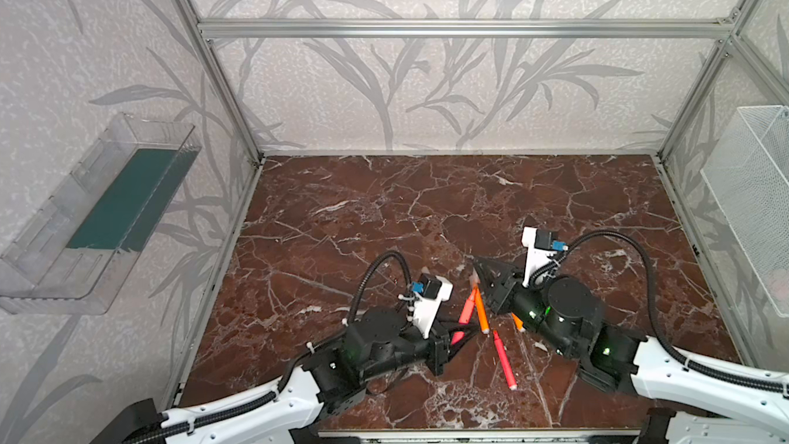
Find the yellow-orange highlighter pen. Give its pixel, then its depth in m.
(483, 322), 0.907 m
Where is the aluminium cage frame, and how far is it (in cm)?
(252, 145), 122.6 cm
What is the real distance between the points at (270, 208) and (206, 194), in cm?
15.1
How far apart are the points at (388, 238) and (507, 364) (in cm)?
40.3
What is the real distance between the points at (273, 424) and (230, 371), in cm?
40.1
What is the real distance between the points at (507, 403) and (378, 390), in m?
0.250
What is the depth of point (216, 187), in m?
1.091
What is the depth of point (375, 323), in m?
0.595
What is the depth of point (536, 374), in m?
0.852
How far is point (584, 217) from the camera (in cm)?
110.2
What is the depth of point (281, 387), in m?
0.543
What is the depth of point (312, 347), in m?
0.636
